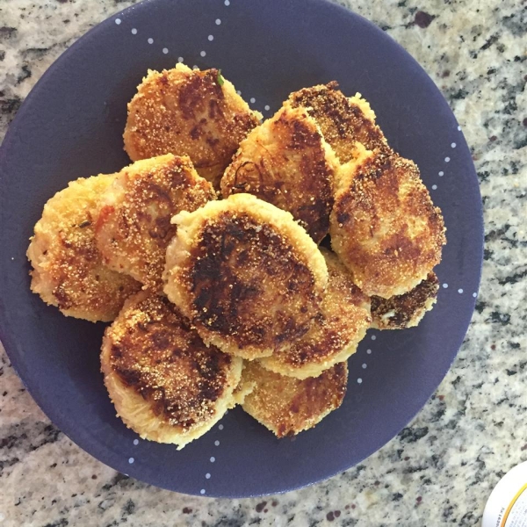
Q1. In this picture, how far from the camera is the stack of fried patties?
a) 0.430 metres
b) 0.794 metres
c) 0.233 metres
d) 0.126 metres
A1. a) 0.430 metres

Q2. Estimate the distance from the camera to the golden brown patty at [245, 275].
a) 0.236 metres
b) 0.792 metres
c) 0.129 metres
d) 0.432 metres
A2. d) 0.432 metres

Q3. The golden brown patty at [245, 275] from the stack of fried patties at [239, 254], distance (metres)?
A3. 0.011 metres

Q4. Depth reading at the point at [50, 289]?
a) 0.451 metres
b) 0.107 metres
c) 0.220 metres
A4. a) 0.451 metres

